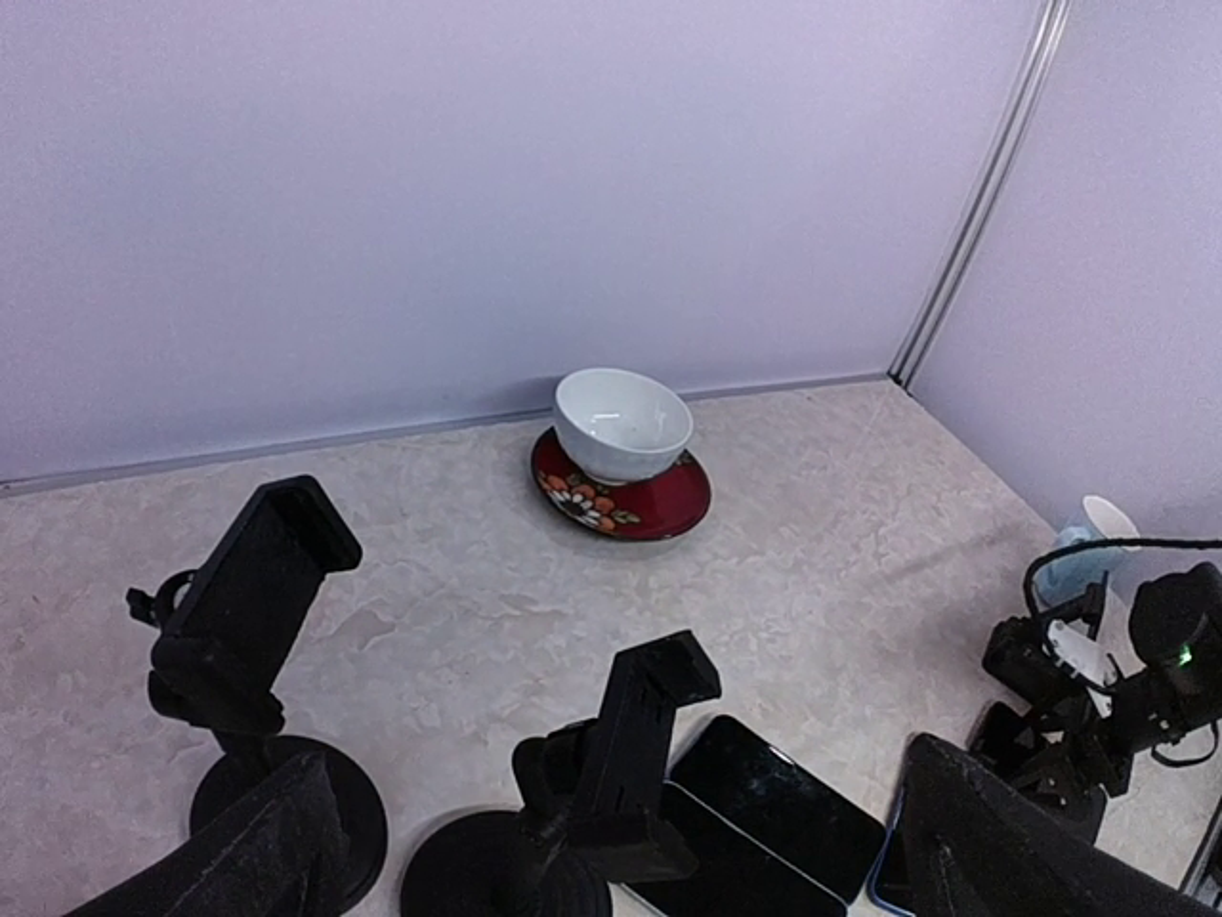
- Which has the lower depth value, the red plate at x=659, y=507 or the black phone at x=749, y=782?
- the black phone
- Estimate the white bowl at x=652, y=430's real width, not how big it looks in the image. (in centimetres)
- 11.7 cm
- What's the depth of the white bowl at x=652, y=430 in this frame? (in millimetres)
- 598 mm
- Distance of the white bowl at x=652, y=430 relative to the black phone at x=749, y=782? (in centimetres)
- 31.5 cm
